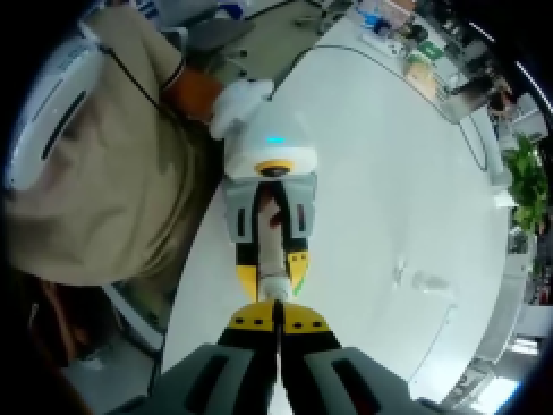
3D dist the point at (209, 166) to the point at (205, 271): 17.5 cm
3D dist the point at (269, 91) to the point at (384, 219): 24.3 cm
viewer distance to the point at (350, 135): 26.9 cm
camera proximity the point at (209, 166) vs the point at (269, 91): the point at (269, 91)
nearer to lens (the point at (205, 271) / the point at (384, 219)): the point at (205, 271)
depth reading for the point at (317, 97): 27.6 cm
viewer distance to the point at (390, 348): 22.1 cm
